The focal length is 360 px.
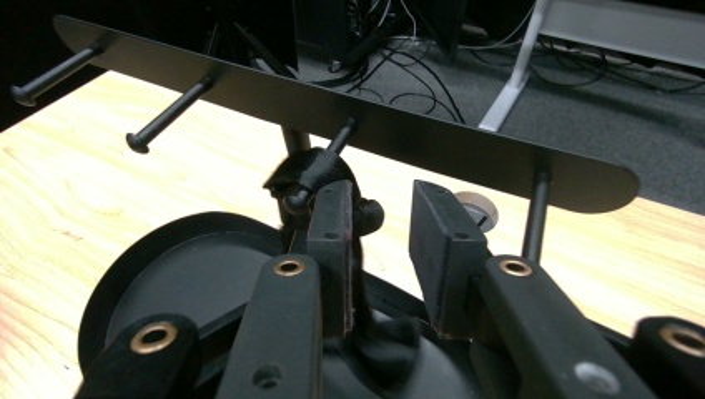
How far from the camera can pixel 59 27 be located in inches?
6.67

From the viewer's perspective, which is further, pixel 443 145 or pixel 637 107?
pixel 637 107

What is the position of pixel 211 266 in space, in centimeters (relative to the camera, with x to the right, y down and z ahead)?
(-11.8, 5.7, 30.5)

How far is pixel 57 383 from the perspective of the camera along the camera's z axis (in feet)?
0.831

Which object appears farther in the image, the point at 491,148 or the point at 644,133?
the point at 644,133

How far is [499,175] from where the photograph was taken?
0.398 feet

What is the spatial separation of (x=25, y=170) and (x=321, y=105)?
442 millimetres

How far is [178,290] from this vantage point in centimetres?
29.3

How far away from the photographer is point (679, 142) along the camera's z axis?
50.85 inches

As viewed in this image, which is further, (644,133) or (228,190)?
(644,133)

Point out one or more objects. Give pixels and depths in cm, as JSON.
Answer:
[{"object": "black strap", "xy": [311, 175], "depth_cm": 9.7}]

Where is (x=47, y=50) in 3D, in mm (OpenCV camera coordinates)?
(-764, -373, 901)

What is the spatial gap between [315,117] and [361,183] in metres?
0.224

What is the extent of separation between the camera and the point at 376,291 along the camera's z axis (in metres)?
0.265

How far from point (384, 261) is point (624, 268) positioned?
190 millimetres

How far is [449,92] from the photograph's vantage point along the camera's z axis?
5.032 feet

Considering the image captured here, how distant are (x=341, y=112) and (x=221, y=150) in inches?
12.14

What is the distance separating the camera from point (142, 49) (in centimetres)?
15.4
